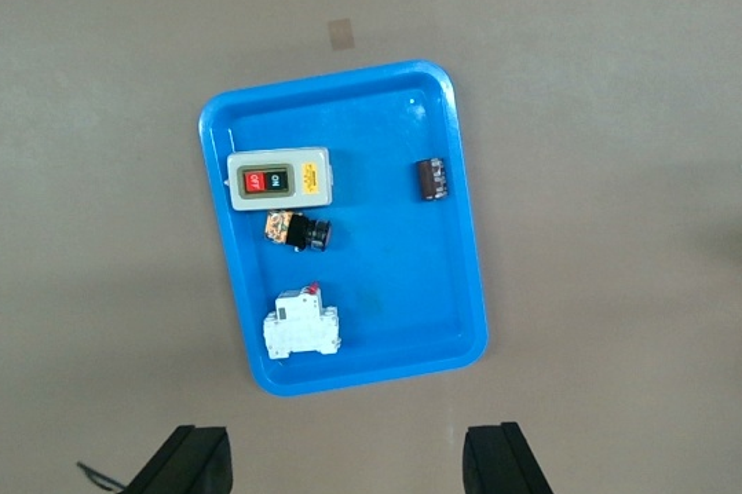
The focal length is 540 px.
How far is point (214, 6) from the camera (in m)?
0.551
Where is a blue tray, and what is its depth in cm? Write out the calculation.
Location: (397, 270)
Edges: (321, 77), (371, 381)
Span in the image = sqrt((371 - 321)**2 + (381 - 77)**2) = 308 px
Real span ~ 33.1 cm
Distance = focal length * real span / span in the image = 540 * 33.1 / 308 = 58.0 cm
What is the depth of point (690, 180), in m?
0.592
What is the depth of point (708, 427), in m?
0.645
